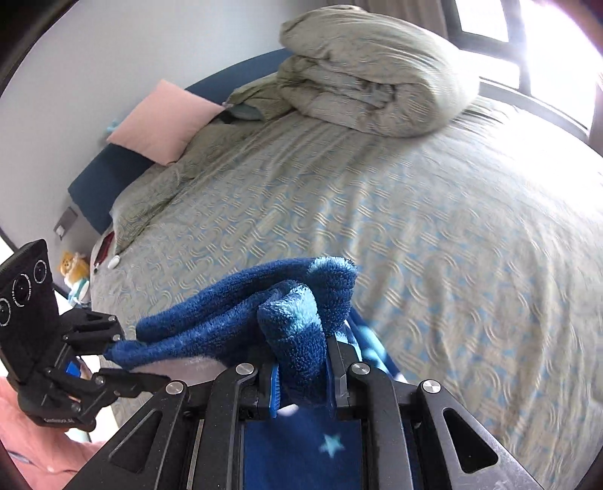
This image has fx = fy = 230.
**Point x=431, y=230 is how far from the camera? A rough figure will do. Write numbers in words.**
thirty-three centimetres

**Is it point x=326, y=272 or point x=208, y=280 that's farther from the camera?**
point x=208, y=280

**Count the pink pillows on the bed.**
one

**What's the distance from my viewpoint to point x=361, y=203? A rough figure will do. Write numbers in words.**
forty centimetres

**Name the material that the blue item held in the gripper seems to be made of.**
soft, fuzzy fabric

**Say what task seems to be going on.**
picking up or handling fabric items by a bed

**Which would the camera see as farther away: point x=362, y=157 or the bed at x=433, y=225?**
point x=362, y=157

